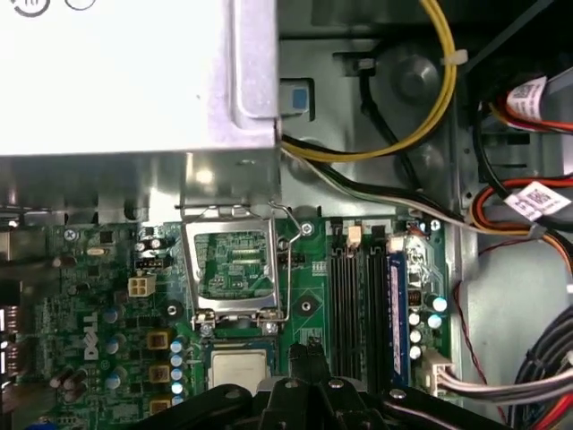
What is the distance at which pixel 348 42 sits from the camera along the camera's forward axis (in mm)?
215

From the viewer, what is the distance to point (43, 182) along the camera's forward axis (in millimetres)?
92

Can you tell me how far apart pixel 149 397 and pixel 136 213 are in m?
0.104

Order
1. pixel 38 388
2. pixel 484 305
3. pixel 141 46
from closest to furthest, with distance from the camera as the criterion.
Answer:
pixel 141 46
pixel 38 388
pixel 484 305

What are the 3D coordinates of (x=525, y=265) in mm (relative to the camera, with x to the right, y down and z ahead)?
(148, 29, 217)

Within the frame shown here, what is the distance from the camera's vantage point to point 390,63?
216 millimetres

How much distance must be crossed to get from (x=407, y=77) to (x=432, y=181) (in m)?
0.066

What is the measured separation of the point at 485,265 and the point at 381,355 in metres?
0.087

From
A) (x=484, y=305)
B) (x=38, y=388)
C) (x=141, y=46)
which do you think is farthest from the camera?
(x=484, y=305)

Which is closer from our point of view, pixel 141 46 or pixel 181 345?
pixel 141 46

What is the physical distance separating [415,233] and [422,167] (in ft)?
0.157

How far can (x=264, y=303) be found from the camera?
0.195 m

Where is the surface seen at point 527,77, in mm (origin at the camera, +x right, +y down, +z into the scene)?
(100, -59, 145)

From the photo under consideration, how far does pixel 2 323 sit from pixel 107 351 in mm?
59

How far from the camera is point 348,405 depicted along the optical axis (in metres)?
0.089

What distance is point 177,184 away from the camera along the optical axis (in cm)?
10.7

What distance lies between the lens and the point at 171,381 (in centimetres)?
19.5

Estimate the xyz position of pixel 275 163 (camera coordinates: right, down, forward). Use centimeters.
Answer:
(-0.2, -1.2, 7.6)

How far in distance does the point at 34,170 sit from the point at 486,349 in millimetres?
244

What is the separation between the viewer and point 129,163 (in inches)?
2.73

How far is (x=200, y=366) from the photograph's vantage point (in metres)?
0.198

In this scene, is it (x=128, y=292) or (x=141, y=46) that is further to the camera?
(x=128, y=292)

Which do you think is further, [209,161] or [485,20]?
[485,20]
